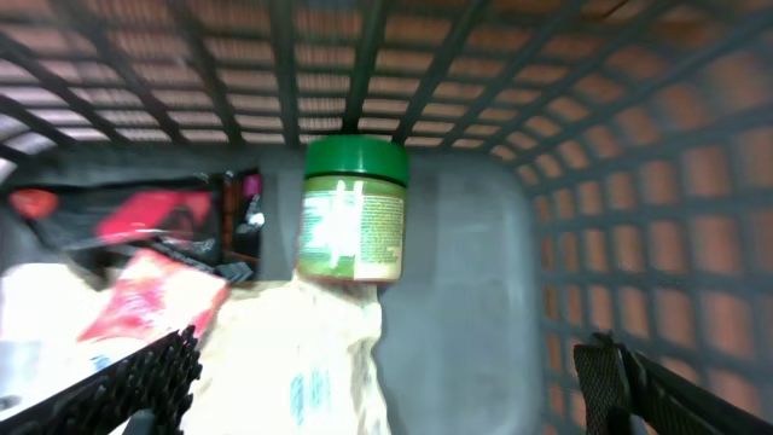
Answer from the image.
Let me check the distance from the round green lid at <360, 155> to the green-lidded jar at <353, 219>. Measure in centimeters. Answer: 3.5
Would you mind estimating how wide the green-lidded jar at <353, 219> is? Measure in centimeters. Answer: 5.7
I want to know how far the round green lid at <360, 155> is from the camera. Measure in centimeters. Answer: 21.5
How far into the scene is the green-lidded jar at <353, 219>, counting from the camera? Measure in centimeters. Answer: 21.4
